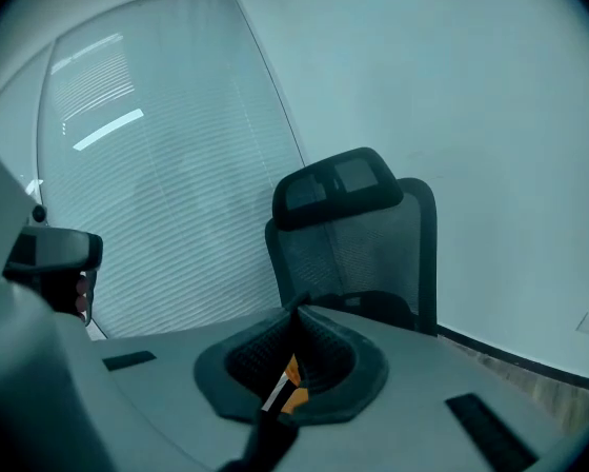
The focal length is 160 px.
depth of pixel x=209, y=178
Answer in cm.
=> Approximately 49.1 cm
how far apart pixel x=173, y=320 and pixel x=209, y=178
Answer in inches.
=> Approximately 21.6 in
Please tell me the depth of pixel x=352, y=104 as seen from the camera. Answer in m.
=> Approximately 0.443 m
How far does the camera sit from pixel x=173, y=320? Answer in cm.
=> Approximately 48.6 cm
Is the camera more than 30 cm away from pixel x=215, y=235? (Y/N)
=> Y
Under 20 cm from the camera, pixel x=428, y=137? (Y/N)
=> N
